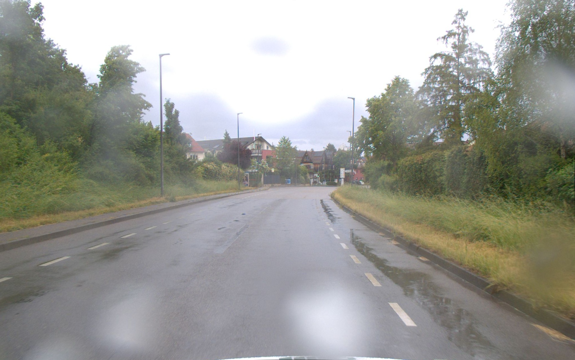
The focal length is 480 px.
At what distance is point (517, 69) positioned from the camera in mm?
15104

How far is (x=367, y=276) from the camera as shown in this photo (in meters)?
7.83

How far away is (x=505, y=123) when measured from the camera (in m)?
15.6

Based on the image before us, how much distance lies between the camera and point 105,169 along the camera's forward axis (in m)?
24.4

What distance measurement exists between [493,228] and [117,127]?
71.5 feet

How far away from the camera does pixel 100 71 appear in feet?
84.2

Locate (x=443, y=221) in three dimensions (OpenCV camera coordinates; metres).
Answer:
(3.79, 1.05, 12.09)

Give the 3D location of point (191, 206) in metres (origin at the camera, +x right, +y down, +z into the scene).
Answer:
(-5.25, 1.48, 25.20)

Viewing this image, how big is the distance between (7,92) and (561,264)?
26151 mm

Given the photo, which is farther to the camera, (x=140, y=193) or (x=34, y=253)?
(x=140, y=193)

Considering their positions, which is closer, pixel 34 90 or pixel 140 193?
pixel 140 193

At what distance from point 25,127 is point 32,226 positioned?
11550mm

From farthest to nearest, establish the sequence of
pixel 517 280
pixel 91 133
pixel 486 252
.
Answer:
1. pixel 91 133
2. pixel 486 252
3. pixel 517 280

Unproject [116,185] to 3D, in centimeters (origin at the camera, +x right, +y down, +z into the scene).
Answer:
(-901, 43, 2480)

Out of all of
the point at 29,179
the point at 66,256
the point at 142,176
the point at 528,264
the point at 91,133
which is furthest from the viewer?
the point at 142,176

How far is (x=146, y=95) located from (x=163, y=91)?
5.18ft

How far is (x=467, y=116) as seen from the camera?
16.7 meters

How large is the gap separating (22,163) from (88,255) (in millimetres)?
10796

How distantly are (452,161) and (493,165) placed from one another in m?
7.62

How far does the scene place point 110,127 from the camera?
26.2 metres

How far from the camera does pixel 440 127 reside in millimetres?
32786

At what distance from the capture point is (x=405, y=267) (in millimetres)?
8613

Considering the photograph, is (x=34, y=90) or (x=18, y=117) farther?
(x=34, y=90)
